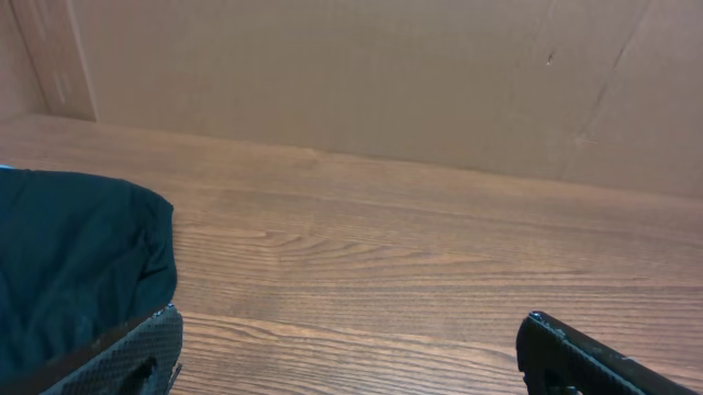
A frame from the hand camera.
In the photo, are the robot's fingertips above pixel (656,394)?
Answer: Yes.
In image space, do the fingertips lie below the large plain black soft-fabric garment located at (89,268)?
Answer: Yes.
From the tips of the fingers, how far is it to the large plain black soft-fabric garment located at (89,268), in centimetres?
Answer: Estimated at 29 cm.
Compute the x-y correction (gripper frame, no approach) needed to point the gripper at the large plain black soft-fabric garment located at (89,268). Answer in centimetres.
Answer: Move the gripper 22 cm left and 11 cm down.
